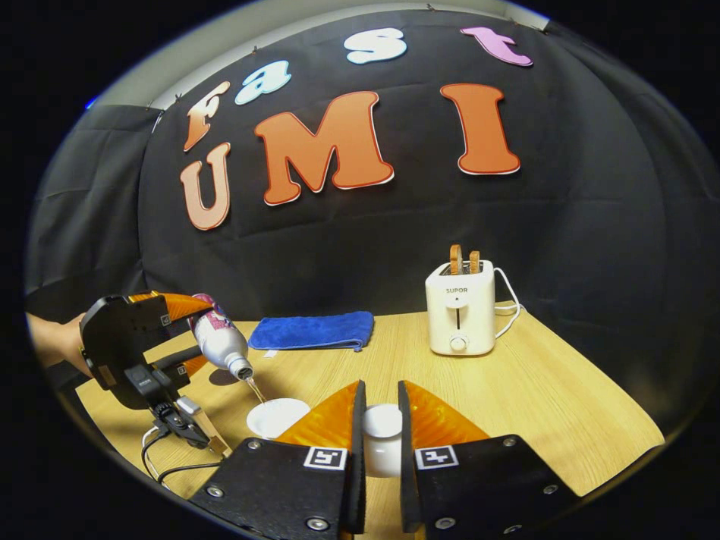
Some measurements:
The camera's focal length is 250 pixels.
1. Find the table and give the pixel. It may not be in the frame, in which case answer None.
(551, 407)
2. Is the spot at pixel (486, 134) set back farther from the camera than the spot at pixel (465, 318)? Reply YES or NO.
YES
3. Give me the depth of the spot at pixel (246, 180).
Roughly 62.7 cm.
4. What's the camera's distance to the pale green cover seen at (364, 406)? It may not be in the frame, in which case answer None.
None
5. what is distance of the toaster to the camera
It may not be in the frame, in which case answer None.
It's roughly 35.6 cm from the lens.
